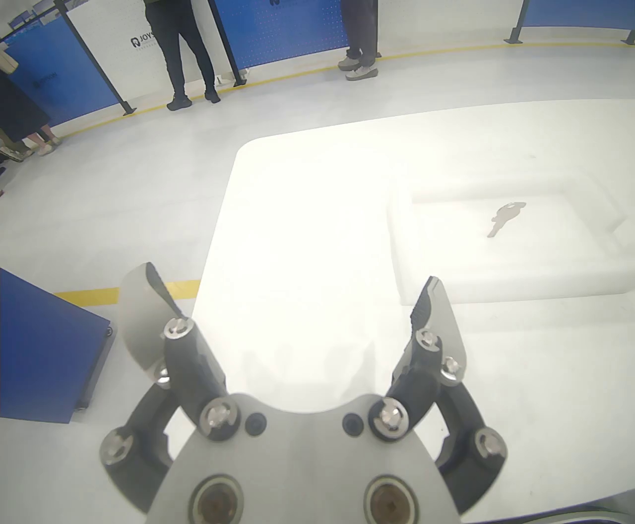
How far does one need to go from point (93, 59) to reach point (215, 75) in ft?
4.103

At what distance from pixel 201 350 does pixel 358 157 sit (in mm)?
429

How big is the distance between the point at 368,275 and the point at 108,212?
2.078m

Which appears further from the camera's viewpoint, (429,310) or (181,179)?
(181,179)

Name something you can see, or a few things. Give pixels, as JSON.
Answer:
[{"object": "small grey metal key", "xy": [505, 217]}]

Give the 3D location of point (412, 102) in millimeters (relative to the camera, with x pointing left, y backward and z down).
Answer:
(-804, -1768, -1221)

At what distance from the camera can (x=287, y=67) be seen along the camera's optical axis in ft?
8.066

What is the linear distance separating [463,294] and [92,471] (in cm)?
140.6

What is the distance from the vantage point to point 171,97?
2609 millimetres

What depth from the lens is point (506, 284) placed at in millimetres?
252

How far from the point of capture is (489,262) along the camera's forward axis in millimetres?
256

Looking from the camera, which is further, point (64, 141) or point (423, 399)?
point (64, 141)

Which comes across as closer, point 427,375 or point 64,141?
point 427,375

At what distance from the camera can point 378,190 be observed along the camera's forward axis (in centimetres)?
37.0

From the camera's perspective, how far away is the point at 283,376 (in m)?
0.243

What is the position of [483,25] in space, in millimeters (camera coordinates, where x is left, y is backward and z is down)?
(-1792, -2142, -2418)

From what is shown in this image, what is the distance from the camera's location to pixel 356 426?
0.062 metres

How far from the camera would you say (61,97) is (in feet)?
8.210
